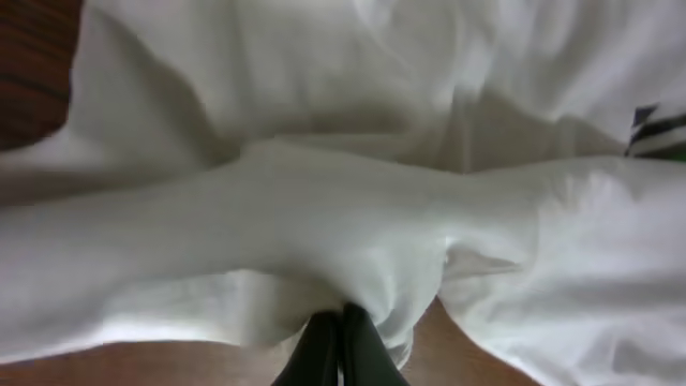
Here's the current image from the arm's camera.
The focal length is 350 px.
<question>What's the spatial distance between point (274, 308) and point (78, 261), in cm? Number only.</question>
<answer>5.1</answer>
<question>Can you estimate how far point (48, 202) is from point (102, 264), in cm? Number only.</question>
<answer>2.0</answer>
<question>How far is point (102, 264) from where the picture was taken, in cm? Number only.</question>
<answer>8.8</answer>
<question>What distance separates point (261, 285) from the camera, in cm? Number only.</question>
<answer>9.9</answer>
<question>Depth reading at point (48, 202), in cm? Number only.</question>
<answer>8.4</answer>
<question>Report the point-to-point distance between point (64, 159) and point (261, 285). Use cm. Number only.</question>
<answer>5.7</answer>
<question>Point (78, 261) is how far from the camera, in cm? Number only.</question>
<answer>8.6</answer>
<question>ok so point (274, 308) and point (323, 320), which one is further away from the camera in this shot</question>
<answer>point (274, 308)</answer>
